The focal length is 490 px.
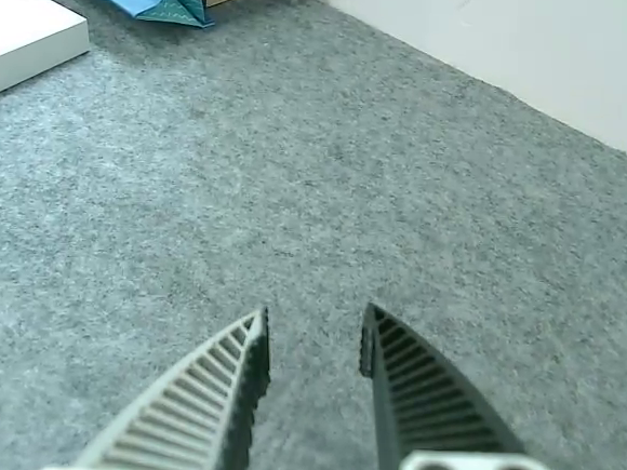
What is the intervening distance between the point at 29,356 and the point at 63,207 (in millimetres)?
80

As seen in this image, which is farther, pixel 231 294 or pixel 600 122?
pixel 600 122

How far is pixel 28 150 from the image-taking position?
261 millimetres

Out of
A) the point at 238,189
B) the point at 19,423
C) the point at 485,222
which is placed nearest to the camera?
the point at 19,423

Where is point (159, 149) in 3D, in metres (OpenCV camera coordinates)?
(-0.090, -0.050, 0.285)

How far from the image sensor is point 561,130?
16.02 inches

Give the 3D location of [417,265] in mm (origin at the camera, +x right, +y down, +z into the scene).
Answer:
(58, 17, 269)

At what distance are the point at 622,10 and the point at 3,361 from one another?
0.442 m

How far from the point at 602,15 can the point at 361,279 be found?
0.954 feet

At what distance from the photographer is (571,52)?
1.288 feet

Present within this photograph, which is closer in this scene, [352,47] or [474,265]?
[474,265]

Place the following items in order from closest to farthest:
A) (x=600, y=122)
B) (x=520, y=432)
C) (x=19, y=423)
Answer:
1. (x=19, y=423)
2. (x=520, y=432)
3. (x=600, y=122)

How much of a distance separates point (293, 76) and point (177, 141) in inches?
4.72

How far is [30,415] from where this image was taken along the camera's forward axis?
0.177 m

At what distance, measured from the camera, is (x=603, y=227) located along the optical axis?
33.2cm

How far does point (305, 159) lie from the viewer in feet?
1.015

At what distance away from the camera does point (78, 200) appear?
24.7cm

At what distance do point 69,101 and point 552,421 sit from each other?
314mm

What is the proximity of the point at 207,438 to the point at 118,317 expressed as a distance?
14.1 cm

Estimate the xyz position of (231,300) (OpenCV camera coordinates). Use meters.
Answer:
(-0.038, 0.031, 0.228)

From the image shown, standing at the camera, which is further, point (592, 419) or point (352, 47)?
point (352, 47)

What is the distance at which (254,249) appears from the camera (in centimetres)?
25.1

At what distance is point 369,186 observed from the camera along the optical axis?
30.5cm
